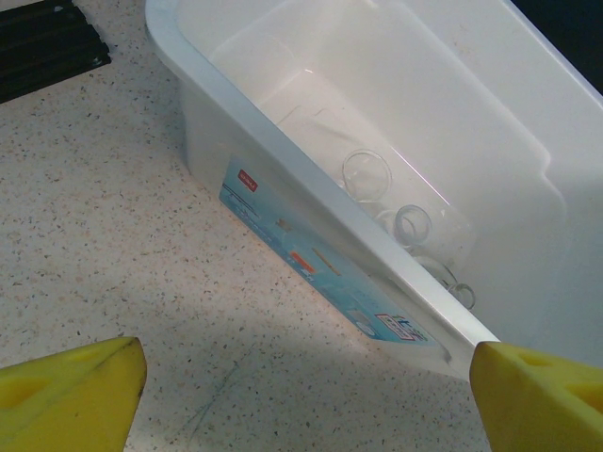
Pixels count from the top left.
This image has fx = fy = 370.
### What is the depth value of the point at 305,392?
about 31.0 cm

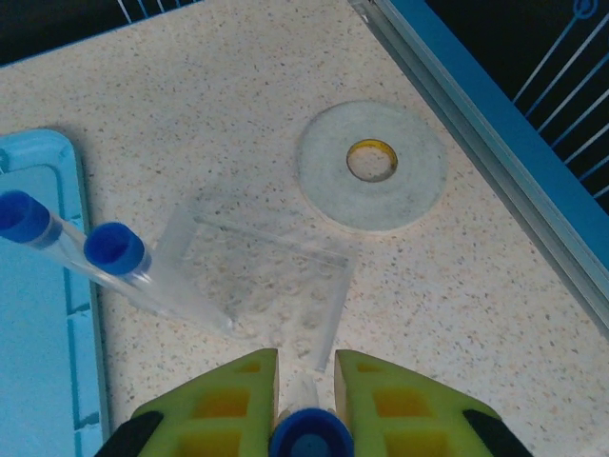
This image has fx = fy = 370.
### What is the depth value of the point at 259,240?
about 28.8 cm

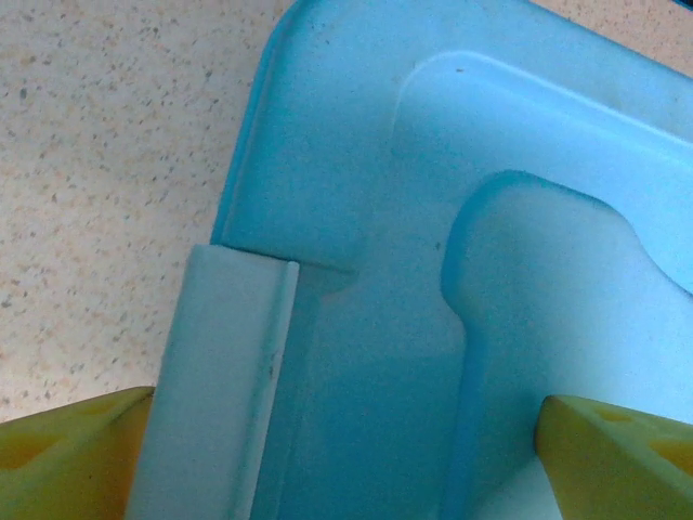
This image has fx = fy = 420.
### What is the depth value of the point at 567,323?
about 10.1 cm

